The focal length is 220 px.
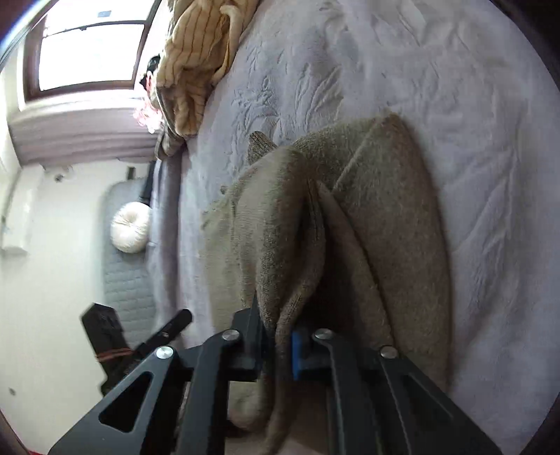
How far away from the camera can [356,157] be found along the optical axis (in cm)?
9.8

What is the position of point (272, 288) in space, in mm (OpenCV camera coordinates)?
(-1, 21, 91)

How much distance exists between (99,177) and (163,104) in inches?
77.91

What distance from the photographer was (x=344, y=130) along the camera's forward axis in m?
0.10

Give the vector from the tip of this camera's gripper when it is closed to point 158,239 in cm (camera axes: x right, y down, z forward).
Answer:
(-39.3, -3.2, 51.9)

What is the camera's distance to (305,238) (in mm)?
100

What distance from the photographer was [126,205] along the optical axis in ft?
4.32

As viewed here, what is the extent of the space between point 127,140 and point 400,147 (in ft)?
7.27

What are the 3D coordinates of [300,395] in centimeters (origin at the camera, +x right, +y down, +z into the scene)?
(1.3, 8.1, 8.9)

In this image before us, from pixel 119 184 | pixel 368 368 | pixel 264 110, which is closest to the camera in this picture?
pixel 368 368

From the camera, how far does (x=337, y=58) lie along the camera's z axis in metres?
0.10

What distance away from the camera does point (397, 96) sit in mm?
77

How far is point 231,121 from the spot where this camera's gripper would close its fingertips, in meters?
0.21

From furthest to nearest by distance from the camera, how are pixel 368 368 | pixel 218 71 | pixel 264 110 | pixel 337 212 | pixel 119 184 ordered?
pixel 119 184, pixel 218 71, pixel 264 110, pixel 337 212, pixel 368 368

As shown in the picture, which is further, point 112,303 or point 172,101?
point 112,303

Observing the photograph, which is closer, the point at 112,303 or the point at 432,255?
the point at 432,255

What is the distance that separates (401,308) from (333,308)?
0.119ft

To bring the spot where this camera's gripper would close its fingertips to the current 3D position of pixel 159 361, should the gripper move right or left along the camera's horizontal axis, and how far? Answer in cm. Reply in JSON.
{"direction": "left", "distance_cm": 4.4}

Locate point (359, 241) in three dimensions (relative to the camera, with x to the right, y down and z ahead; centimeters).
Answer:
(4.3, 0.2, 10.3)

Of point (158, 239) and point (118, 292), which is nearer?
point (158, 239)

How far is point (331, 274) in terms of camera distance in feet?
0.35

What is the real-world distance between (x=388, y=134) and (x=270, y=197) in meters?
0.07

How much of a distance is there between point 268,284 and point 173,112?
422mm

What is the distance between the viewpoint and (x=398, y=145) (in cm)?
8.1

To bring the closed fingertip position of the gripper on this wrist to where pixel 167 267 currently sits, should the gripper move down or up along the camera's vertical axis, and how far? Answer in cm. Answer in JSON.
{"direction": "down", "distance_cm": 6.1}

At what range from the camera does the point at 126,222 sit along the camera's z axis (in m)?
1.26

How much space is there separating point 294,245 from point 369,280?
0.131 feet
